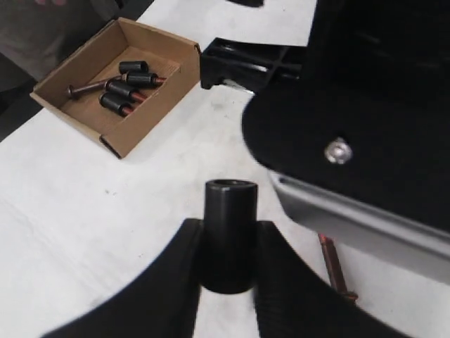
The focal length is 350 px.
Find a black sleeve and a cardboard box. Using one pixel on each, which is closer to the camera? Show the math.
Black sleeve: pixel (231, 212), depth ≈ 10.8 cm
Cardboard box: pixel (163, 97), depth ≈ 37.3 cm
Comparison: 10.8 < 37.3
Answer: black sleeve
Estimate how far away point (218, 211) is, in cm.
10.9
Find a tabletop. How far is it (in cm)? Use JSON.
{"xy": [85, 212], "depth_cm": 33.9}
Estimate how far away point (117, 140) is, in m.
0.35
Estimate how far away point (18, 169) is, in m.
0.40
